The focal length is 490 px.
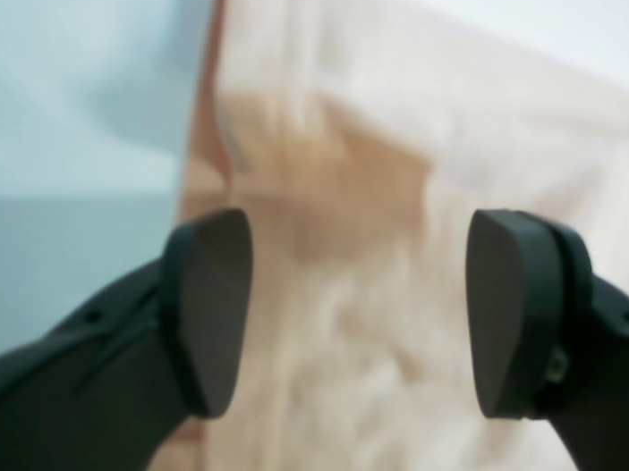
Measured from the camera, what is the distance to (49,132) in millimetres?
131

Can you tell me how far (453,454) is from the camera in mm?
148

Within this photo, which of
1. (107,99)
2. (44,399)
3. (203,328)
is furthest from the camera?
(107,99)

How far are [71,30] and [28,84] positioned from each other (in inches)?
0.67

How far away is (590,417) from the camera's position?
0.240 feet

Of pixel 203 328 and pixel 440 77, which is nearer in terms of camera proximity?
pixel 203 328

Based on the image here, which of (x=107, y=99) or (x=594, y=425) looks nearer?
(x=594, y=425)

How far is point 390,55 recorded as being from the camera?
14.1cm

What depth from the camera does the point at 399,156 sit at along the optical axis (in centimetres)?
14.2

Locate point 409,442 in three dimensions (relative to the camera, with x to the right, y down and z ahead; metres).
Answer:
(0.030, 0.065, 0.146)

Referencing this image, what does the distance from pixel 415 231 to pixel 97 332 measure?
0.308 ft

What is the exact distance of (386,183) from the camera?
142mm

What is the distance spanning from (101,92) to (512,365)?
0.117m

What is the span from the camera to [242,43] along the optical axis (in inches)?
5.36

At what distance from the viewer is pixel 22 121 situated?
13.1 cm

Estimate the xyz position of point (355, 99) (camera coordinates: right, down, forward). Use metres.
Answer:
(0.012, -0.038, 0.140)

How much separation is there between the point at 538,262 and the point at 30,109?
0.407 feet

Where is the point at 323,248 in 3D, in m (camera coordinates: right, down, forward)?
(0.003, 0.004, 0.140)

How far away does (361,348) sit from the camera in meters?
0.143

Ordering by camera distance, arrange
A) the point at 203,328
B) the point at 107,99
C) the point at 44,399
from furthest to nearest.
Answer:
the point at 107,99
the point at 203,328
the point at 44,399

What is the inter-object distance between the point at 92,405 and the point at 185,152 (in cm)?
7.9

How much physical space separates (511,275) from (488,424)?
0.090 m

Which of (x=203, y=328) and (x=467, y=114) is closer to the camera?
(x=203, y=328)
